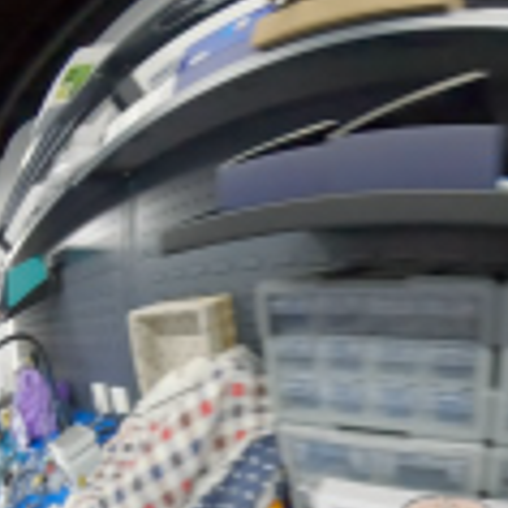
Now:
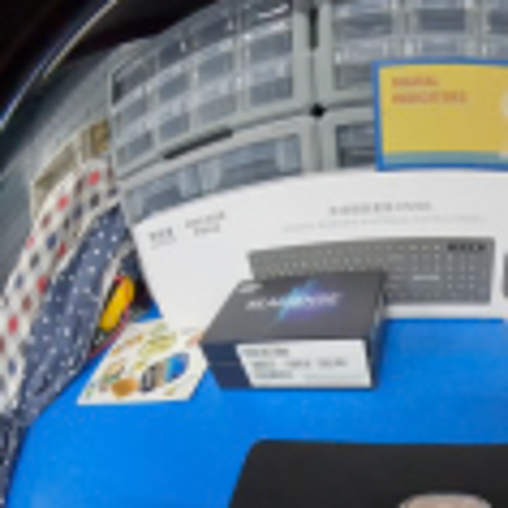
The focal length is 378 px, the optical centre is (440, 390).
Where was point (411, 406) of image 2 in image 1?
out of view
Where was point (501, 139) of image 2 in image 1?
out of view
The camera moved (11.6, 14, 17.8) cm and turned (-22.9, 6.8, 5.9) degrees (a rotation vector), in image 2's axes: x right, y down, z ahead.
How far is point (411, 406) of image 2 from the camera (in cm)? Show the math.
Same point in image 1: out of view, so can't triangulate
Depth by eye ≈ 27.9 cm
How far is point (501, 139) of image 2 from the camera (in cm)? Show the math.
Same point in image 1: out of view, so can't triangulate
Depth by eye ≈ 23.4 cm
